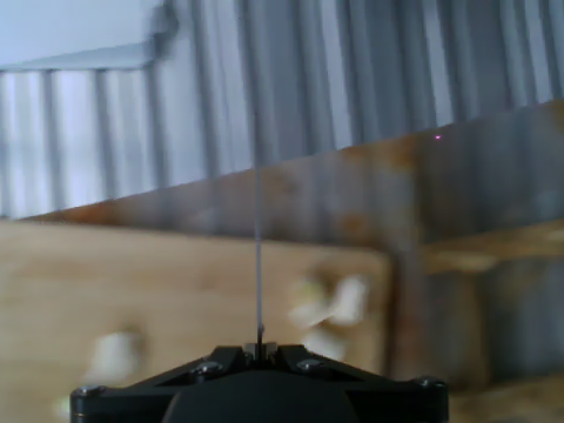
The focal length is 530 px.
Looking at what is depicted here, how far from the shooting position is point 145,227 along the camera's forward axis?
405 mm

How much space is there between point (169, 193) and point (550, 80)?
31.0 centimetres

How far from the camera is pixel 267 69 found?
1.364 ft

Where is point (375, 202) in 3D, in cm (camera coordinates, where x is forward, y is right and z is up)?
(41.1, 7.2, 0.7)

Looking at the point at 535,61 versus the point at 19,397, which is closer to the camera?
the point at 19,397

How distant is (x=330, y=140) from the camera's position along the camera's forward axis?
1.361 ft

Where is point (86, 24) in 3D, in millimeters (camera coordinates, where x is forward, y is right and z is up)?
(405, -150, 144)

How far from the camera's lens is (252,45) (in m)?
0.416

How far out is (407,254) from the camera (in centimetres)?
41.0

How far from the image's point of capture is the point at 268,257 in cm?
39.0

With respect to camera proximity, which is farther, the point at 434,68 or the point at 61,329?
the point at 434,68

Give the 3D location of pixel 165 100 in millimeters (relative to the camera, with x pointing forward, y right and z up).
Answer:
(412, -91, 87)

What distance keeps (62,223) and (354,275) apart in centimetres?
21.8

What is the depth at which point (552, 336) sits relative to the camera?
412mm

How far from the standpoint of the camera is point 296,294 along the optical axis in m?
0.389

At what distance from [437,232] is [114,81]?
0.276 metres

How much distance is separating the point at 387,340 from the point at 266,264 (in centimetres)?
11.0

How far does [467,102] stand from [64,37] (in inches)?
12.44

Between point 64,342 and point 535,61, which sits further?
point 535,61

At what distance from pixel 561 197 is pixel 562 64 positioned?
0.106 metres

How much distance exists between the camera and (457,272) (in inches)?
16.13
